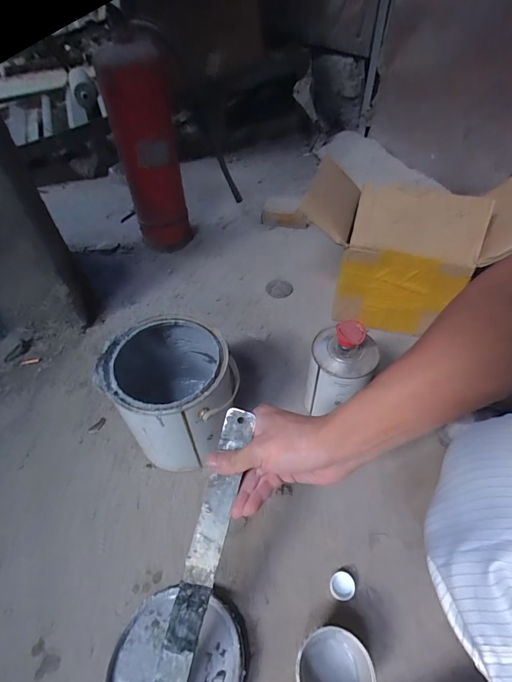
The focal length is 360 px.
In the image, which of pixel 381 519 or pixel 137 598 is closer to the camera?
pixel 137 598

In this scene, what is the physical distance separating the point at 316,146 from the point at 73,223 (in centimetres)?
83.3

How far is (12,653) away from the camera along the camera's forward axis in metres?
0.436

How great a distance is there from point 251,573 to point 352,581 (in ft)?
0.427

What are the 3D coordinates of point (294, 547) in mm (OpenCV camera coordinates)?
(52, 285, 498)

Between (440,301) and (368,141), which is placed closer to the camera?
(440,301)

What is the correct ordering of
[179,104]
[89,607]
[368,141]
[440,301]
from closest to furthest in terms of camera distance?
1. [89,607]
2. [440,301]
3. [368,141]
4. [179,104]

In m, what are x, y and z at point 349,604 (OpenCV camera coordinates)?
(0.119, 0.336, 0.460)

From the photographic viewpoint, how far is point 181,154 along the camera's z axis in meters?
1.311

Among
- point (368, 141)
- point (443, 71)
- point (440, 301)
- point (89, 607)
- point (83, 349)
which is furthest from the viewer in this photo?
point (368, 141)

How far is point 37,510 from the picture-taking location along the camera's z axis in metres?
0.543

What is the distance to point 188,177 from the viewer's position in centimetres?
110.0

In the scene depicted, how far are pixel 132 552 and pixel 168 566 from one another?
0.057 meters

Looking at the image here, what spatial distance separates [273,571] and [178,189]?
795 millimetres

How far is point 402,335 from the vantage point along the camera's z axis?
73.4 cm

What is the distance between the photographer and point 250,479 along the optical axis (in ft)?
1.209

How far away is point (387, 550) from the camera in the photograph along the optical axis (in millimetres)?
504

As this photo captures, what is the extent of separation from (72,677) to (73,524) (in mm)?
174

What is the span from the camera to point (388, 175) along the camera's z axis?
1.058 metres

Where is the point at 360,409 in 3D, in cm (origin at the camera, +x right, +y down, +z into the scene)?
(8.9, 5.9, 30.8)

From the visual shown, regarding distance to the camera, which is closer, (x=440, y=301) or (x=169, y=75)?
(x=440, y=301)

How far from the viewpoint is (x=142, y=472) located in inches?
22.74

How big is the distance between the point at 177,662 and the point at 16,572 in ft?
0.926
